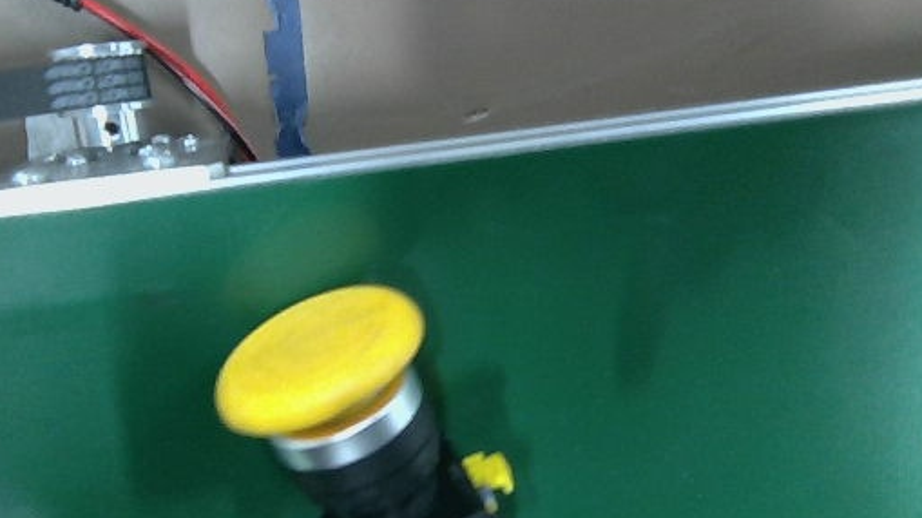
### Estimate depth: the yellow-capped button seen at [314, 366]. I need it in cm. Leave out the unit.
14.8

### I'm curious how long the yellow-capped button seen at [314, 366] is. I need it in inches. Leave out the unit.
1.6

